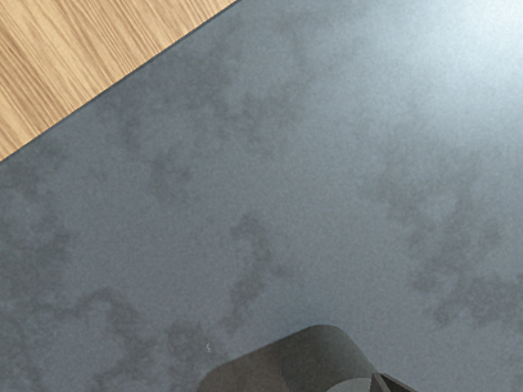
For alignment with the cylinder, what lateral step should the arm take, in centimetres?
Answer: The left-right offset of the cylinder with respect to the end effector is 7 centimetres right.
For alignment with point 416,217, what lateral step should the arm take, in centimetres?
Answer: The left-right offset of point 416,217 with respect to the end effector is 14 centimetres right.
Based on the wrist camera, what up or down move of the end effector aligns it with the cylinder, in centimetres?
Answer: Viewed through the wrist-mounted camera, the cylinder is displaced vertically from the gripper's boresight by 9 centimetres down.
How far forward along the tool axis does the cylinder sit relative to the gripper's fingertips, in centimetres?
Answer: To be level with the cylinder, the gripper must still advance 9 centimetres.
